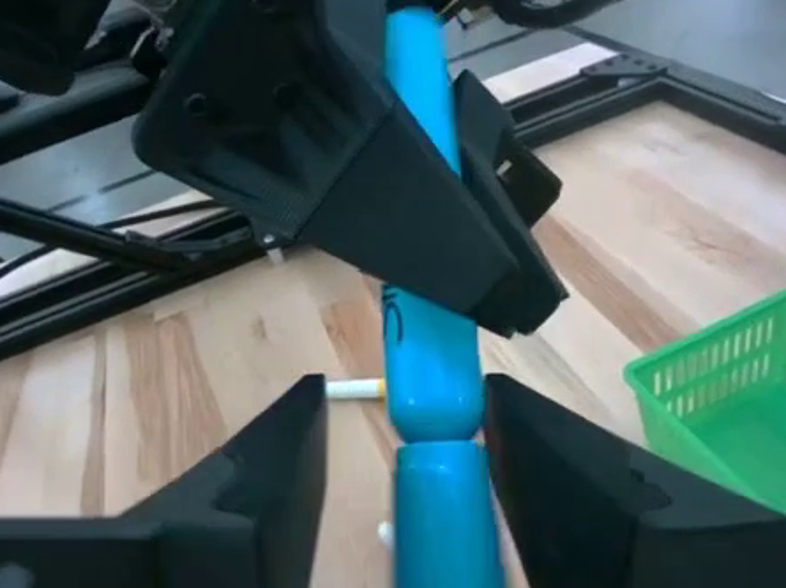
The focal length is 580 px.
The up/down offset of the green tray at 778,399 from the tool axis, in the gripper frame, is 108 millimeters down.
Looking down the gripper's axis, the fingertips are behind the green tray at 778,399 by 175 millimeters.
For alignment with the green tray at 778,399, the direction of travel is right.
